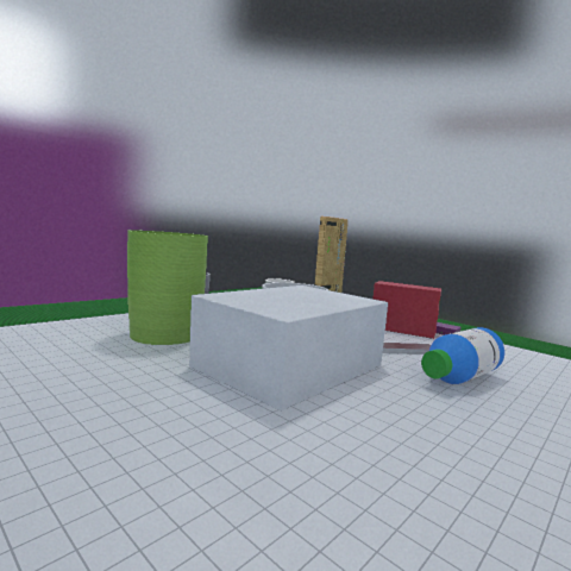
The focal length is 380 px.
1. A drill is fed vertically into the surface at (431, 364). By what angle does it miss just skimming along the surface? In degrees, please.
0
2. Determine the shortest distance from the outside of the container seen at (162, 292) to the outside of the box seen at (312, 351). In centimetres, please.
7
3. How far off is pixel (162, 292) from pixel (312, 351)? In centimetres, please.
23
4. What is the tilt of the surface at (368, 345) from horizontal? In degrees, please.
90
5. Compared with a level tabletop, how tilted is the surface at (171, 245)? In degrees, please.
90
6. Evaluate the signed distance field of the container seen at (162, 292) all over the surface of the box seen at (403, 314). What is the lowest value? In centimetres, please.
28
